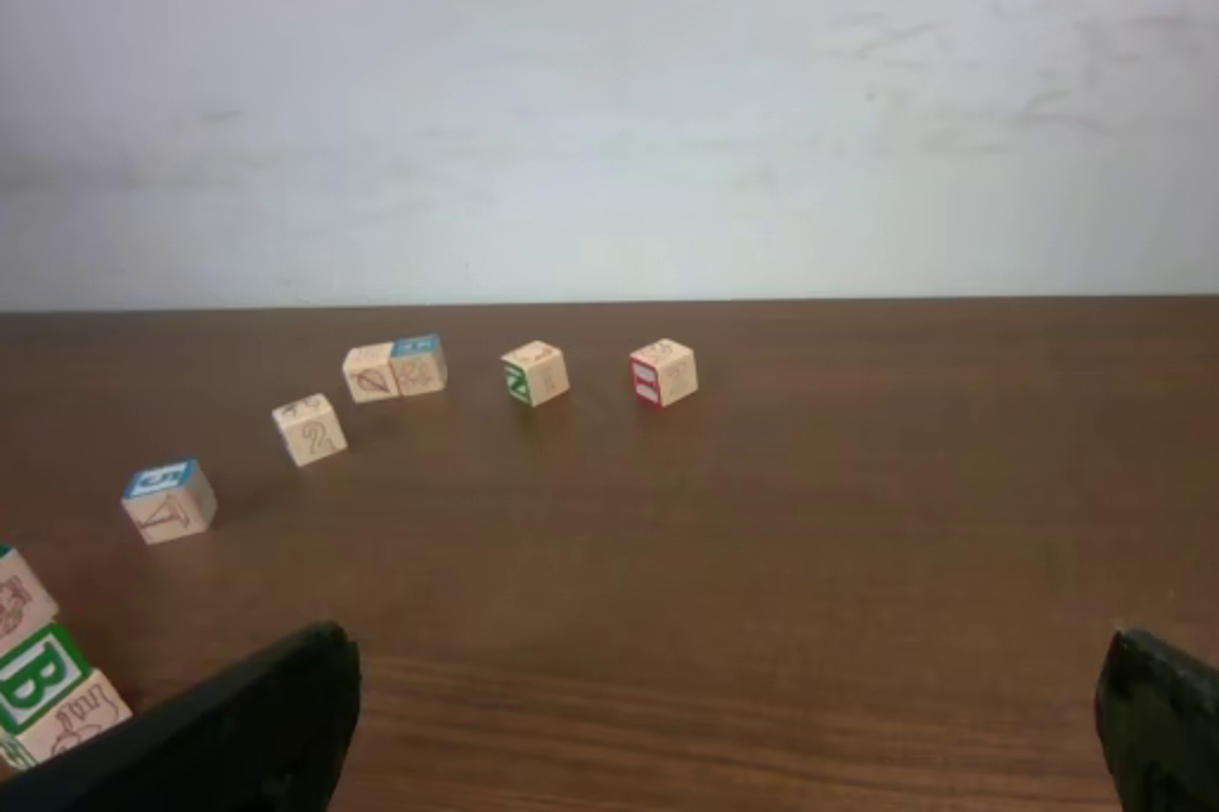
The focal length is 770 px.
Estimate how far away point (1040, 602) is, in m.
0.33
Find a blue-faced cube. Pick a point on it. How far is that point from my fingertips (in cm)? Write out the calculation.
Where the fingertips would meet: pixel (723, 665), depth ≈ 9.5 cm
Blue-faced cube: pixel (171, 500), depth ≈ 40.4 cm
Ahead = object depth − fingertip depth = 40.4 − 9.5 = 30.9 cm
Right of the fingertips ≈ -29.4 cm
Down from the fingertips ≈ 2.8 cm
Straight-line distance = √(ahead² + right² + down²) = √(30.9² + (-29.4)² + 2.8²) = 42.7 cm
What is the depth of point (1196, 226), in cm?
56.1
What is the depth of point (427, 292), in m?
0.69
